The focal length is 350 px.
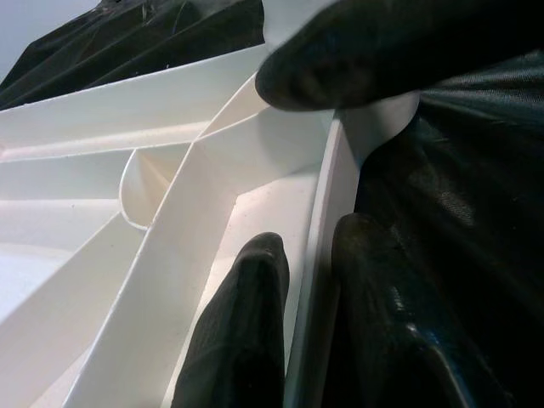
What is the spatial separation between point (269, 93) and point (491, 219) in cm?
8.5

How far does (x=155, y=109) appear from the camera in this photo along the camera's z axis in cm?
21.0

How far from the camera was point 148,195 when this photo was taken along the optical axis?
0.499ft

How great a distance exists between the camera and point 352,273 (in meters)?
0.07

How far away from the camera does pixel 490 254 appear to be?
0.10 meters

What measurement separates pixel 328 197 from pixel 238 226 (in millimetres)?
62

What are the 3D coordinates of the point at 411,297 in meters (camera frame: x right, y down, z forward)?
(0.024, 0.017, 0.061)

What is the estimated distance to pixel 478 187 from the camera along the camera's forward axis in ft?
0.39

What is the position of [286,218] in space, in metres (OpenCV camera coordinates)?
(0.004, 0.007, 0.140)

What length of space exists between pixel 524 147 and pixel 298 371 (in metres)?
0.11

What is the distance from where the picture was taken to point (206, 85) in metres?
0.19

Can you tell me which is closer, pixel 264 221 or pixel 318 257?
pixel 318 257

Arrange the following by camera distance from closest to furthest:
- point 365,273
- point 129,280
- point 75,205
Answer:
point 365,273 → point 129,280 → point 75,205

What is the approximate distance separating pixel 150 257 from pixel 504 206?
0.12 metres

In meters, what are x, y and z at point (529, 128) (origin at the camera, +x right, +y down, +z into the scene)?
(0.094, -0.027, 0.127)

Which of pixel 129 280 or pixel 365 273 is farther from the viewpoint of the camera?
pixel 129 280

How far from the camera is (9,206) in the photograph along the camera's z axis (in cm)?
23.9

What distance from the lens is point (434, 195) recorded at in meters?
0.12

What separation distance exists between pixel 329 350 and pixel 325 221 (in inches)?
1.37

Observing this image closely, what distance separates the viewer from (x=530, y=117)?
0.423ft

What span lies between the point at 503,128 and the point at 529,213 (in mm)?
39

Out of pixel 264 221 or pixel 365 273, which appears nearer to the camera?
pixel 365 273

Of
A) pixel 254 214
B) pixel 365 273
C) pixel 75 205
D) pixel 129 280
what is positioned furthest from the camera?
pixel 75 205
